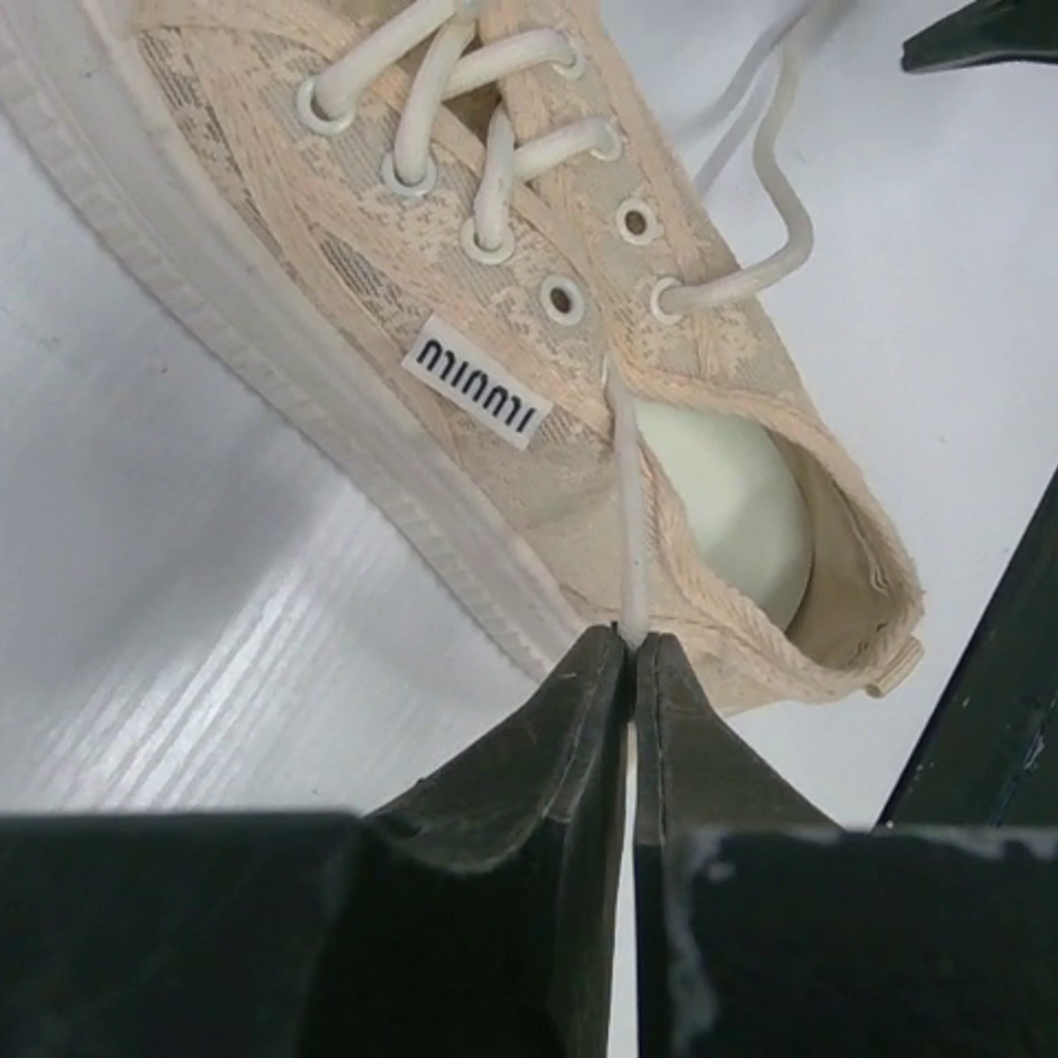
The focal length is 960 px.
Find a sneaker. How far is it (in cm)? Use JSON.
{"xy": [373, 177], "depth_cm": 15.6}
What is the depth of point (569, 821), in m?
0.078
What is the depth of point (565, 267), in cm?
17.0
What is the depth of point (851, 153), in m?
0.292
